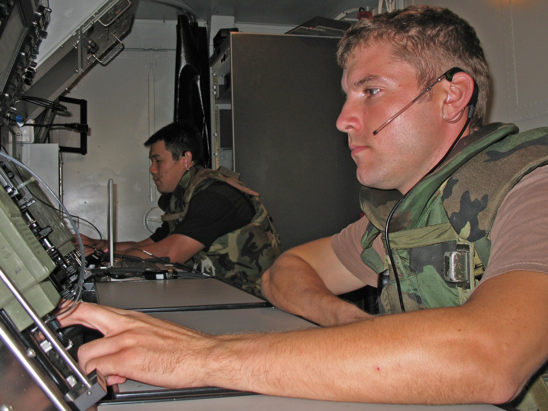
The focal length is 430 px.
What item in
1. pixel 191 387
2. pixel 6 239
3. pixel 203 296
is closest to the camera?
pixel 6 239

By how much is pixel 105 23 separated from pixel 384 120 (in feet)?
8.08

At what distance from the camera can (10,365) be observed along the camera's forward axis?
19.4 inches

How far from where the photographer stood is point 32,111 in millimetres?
2674

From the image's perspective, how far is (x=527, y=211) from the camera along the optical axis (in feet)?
2.31

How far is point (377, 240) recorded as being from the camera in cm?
130

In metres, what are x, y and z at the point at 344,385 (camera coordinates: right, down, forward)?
(0.09, 0.24, 0.58)

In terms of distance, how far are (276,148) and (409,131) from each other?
2.21 m

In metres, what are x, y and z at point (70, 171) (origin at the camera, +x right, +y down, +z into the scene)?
(-1.95, -0.32, 4.05)

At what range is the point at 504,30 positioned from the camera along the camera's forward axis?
200 cm

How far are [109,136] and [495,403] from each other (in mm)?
4172

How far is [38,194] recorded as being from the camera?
180 centimetres

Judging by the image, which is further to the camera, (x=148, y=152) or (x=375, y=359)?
(x=148, y=152)

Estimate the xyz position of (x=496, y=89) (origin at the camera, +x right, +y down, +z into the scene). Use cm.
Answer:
(105, -55, 208)

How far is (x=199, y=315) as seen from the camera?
1120 mm

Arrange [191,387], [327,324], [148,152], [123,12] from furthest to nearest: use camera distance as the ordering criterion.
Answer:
1. [148,152]
2. [123,12]
3. [327,324]
4. [191,387]

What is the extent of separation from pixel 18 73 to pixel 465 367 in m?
2.12

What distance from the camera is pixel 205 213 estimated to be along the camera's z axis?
2.49 m

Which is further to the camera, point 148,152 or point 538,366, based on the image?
point 148,152

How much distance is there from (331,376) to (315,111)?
9.57 feet

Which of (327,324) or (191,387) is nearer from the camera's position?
(191,387)

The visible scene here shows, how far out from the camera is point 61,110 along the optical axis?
8.07 feet

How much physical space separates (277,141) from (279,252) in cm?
99
